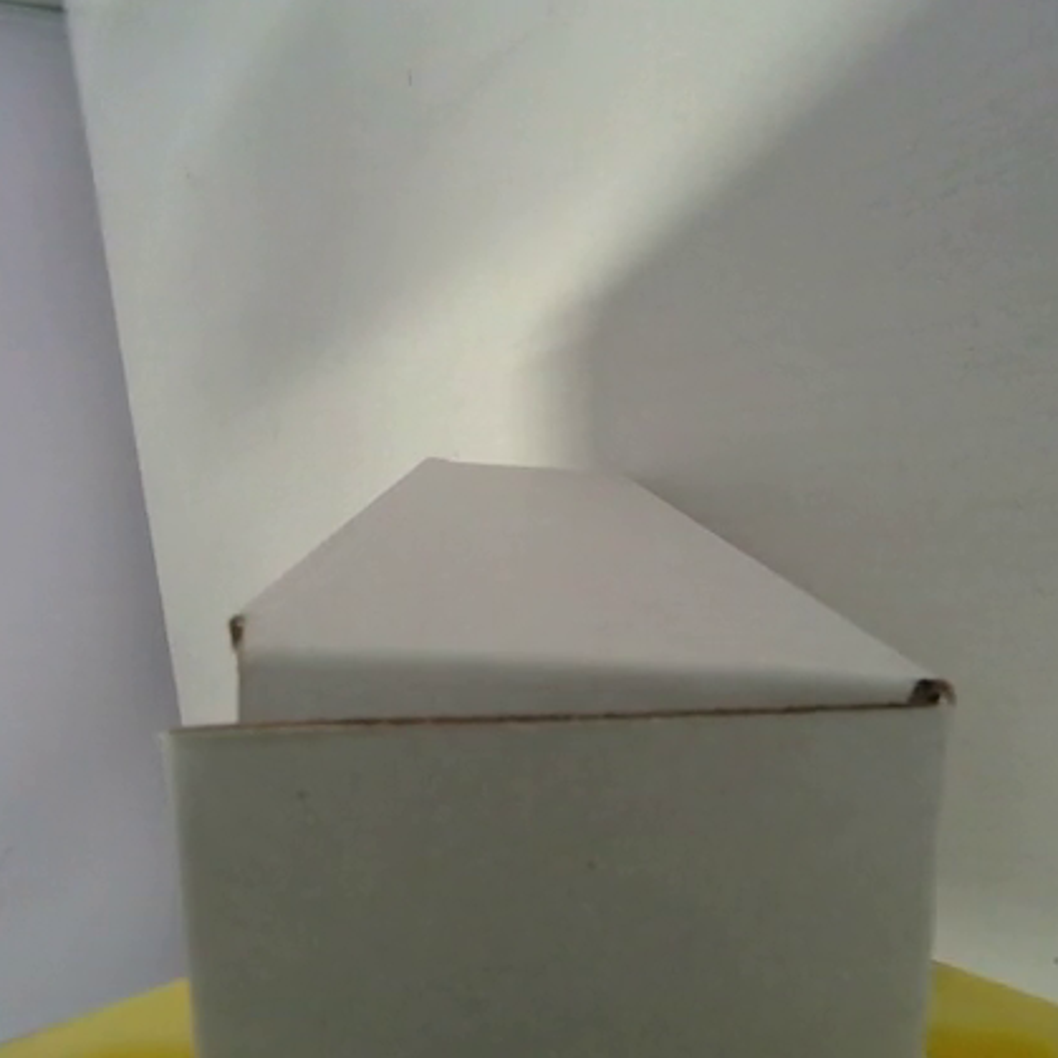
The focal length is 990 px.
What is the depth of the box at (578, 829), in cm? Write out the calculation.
Physical span ≈ 4.2 cm
Opposite edges: (178, 829), (935, 829)
Span in pixels = 935 - 178 = 757 px
Distance = focal length * physical span / span in pixels = 990 * 4.2 / 757 = 5.5 cm
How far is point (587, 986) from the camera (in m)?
0.056
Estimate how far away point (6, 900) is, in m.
0.593
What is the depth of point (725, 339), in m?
0.168
